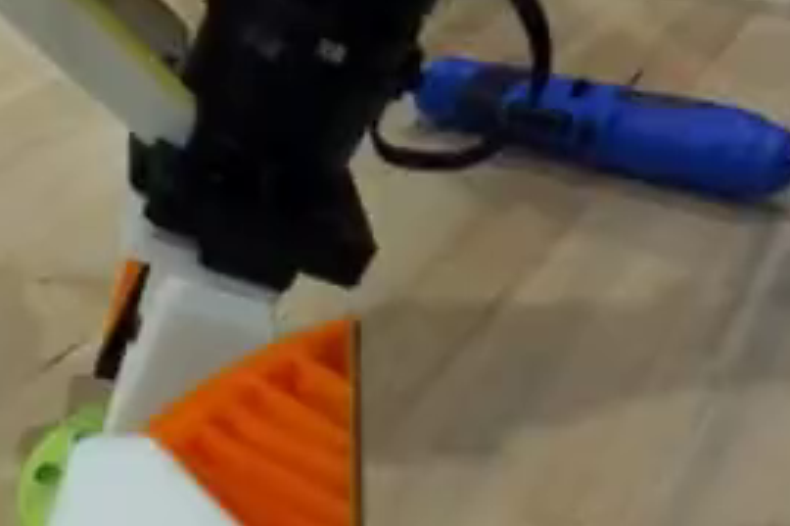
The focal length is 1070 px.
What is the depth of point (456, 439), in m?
0.417
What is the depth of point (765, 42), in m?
0.743
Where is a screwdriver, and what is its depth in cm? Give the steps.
Pixel: (691, 145)
Opposite edges: (623, 174), (639, 93)
Size in the image = sqrt((639 - 623)^2 + (174 - 93)^2) = 83 px
Physical size ≈ 4.3 cm
Distance = focal length * physical size / size in the image = 1070 * 4.3 / 83 = 55.4 cm
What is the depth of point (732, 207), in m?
0.566
